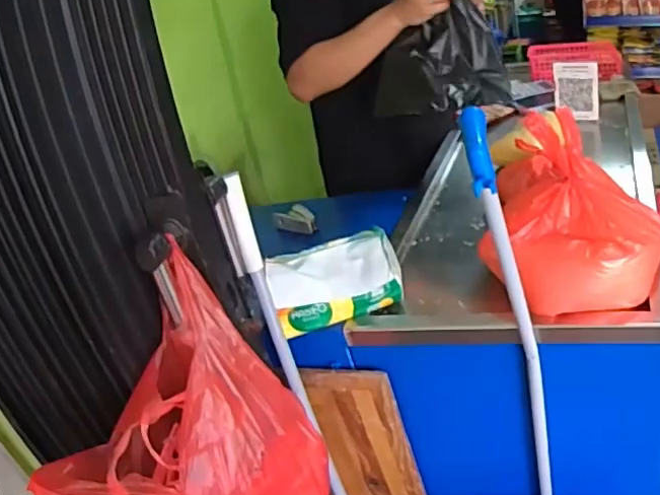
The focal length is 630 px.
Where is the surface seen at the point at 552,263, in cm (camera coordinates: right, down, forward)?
(28.7, 1.8, 77.2)

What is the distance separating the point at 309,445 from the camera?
2.608 ft

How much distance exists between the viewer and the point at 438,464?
1005 millimetres

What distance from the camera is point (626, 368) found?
75.2cm

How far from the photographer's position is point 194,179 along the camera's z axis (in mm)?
712

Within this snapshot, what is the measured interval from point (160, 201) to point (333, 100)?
2.209 feet

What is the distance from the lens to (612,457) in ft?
2.819

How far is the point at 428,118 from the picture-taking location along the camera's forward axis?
1.174 metres

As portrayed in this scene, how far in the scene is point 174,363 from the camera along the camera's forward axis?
730 millimetres

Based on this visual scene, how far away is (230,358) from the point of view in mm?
729

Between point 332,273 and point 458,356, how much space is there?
0.222 m

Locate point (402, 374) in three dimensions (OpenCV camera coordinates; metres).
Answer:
(0.107, 0.189, 0.916)

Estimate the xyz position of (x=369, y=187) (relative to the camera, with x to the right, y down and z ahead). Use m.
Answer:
(0.086, -0.136, 1.437)

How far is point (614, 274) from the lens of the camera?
0.723 m
